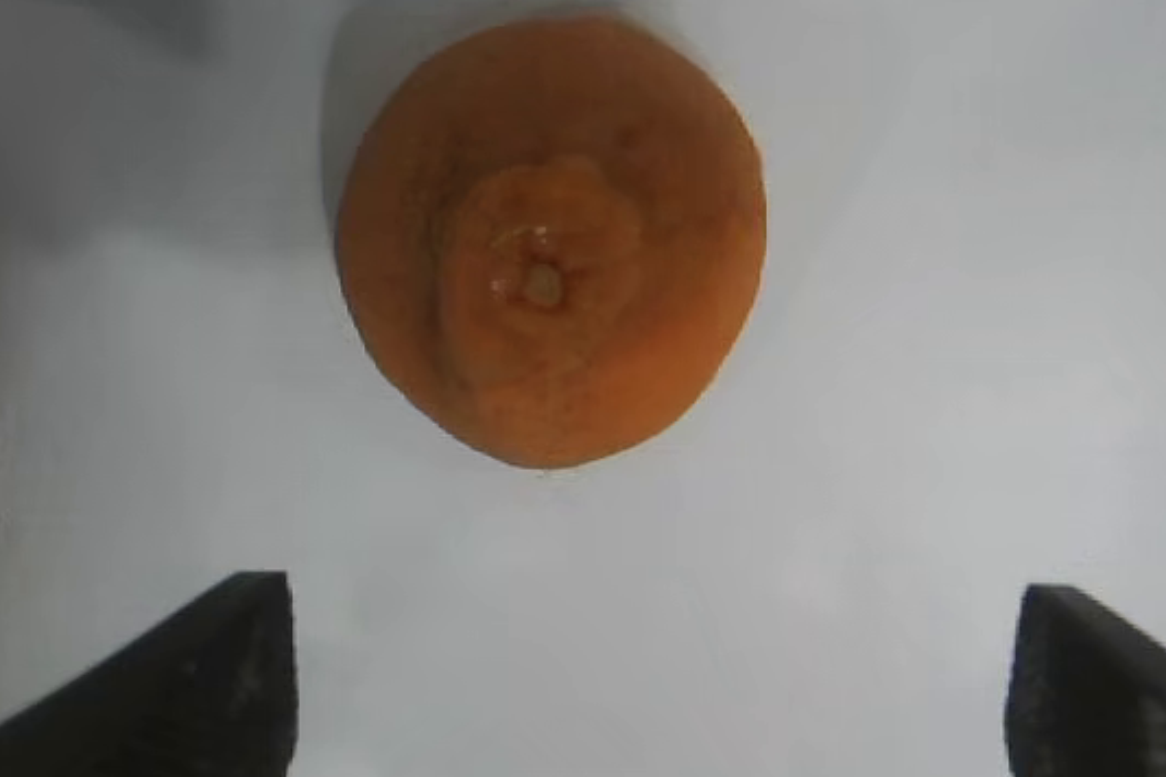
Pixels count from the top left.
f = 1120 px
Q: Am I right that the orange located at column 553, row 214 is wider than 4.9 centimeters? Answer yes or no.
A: Yes
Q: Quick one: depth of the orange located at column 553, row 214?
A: About 18.0 centimeters
